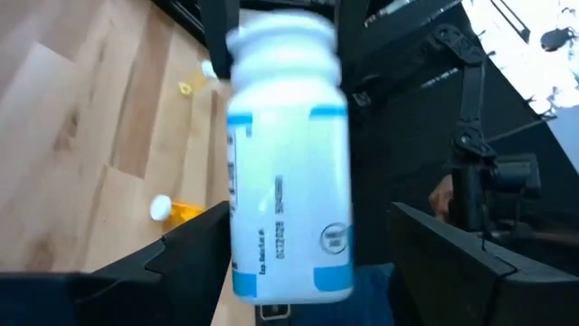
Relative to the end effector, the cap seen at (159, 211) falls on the left.
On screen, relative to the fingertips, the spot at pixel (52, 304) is lower.
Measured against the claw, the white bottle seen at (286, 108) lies left.
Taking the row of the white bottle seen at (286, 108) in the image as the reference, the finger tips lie below it.
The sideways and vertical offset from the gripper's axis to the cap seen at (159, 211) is 15.1 centimeters left and 9.7 centimeters down.
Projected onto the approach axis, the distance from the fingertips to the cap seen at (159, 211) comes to 17.9 centimeters.
